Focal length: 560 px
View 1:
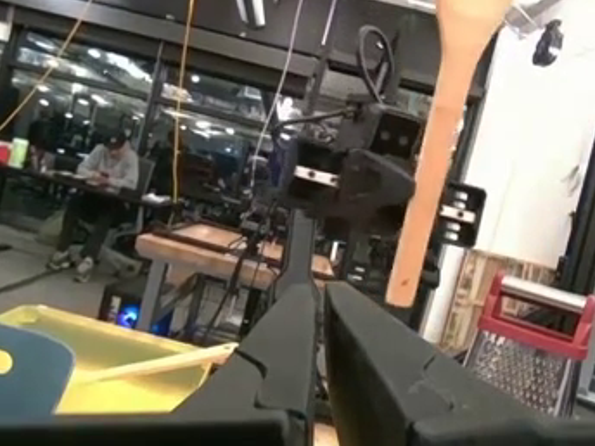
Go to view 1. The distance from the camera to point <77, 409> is 0.6 m.
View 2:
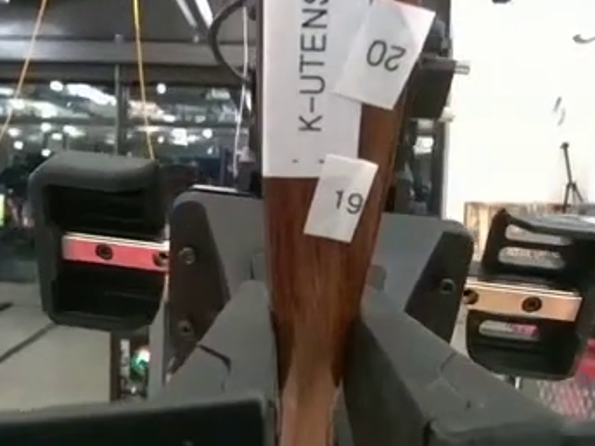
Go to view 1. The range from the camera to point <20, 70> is 4.5 m.
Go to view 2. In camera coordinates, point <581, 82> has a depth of 4.0 m.
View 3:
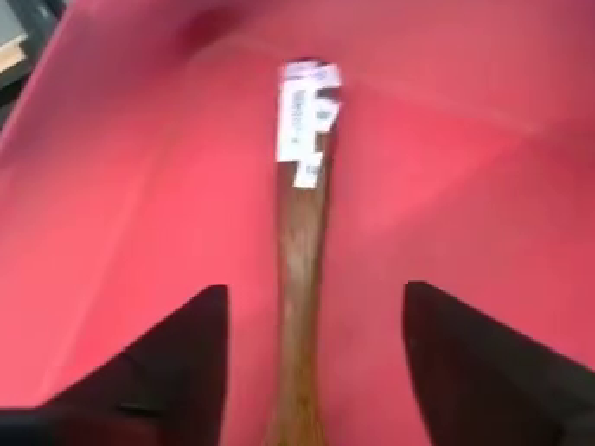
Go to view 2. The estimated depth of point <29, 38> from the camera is 4.3 m.
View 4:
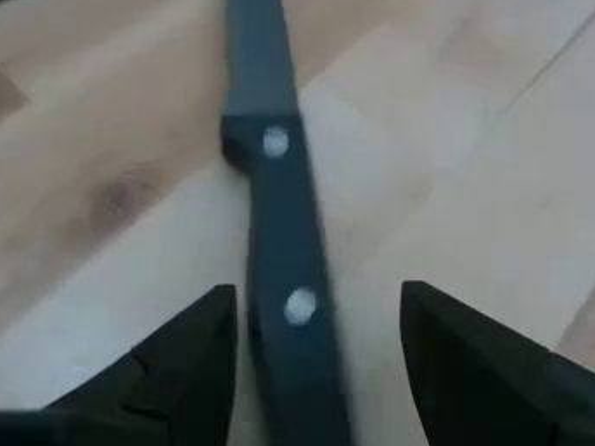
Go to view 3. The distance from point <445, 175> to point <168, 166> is 0.1 m.
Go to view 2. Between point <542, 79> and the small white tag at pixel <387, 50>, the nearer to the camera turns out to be the small white tag at pixel <387, 50>.
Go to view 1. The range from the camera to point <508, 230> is 4.4 m.
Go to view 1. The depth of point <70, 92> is 4.5 m.
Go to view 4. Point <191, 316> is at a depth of 0.1 m.
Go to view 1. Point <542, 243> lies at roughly 4.3 m from the camera.
